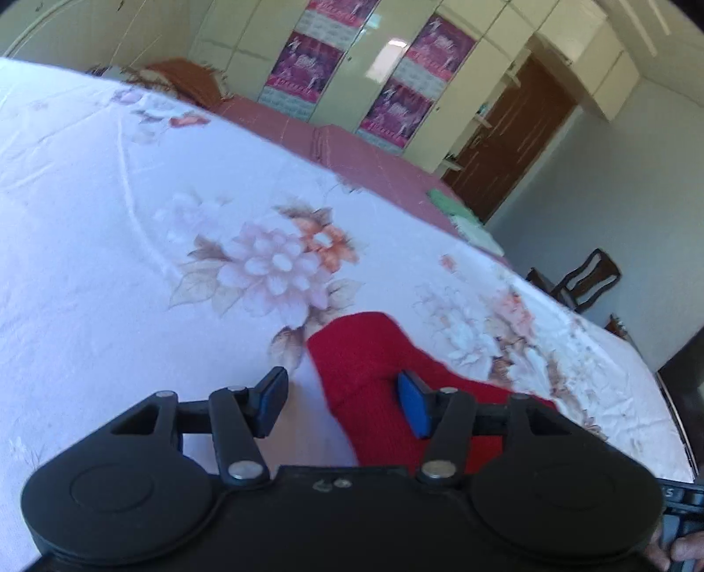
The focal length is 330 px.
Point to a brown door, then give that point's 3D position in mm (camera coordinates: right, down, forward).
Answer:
[511, 141], at (1627, -1533, 2622)

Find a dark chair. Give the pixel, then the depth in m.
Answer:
(581,282), 2.152 m

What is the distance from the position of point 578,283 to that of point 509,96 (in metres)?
1.771

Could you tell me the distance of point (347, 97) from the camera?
1.917m

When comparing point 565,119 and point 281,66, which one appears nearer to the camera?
point 281,66

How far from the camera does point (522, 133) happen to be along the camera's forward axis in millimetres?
2552

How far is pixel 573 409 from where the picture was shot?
0.286 meters

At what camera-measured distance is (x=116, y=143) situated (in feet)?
0.605

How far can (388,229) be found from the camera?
322 mm

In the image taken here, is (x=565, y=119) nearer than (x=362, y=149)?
No

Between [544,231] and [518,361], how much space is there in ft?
9.972

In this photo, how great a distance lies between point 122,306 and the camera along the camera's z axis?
12.7cm

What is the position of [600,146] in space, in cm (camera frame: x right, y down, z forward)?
(240.4, -142.6, 210.7)

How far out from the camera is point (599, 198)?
6.952 feet

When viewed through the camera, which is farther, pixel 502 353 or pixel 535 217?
pixel 535 217

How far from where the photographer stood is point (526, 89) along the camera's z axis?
2.211 meters

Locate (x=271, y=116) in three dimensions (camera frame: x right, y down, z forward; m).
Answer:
(-0.355, -0.896, 1.403)

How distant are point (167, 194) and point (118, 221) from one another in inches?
1.79

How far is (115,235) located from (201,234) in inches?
2.14
